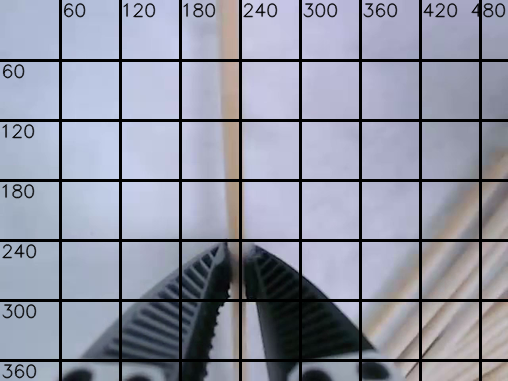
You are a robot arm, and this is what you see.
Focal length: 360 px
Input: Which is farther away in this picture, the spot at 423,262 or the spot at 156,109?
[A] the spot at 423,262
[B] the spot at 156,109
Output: A
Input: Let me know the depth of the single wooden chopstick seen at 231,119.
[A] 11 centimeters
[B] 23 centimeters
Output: A
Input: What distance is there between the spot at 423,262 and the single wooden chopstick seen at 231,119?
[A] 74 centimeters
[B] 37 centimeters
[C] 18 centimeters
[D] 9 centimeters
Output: D
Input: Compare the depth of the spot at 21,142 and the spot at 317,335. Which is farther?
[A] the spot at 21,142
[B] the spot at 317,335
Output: A
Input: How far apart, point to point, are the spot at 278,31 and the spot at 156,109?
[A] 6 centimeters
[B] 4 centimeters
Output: B
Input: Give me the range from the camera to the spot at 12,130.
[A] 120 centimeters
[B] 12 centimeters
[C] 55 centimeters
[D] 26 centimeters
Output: B
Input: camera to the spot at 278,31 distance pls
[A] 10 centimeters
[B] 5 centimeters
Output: A
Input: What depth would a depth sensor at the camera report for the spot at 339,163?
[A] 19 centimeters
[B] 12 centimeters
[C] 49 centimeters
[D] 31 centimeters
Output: B
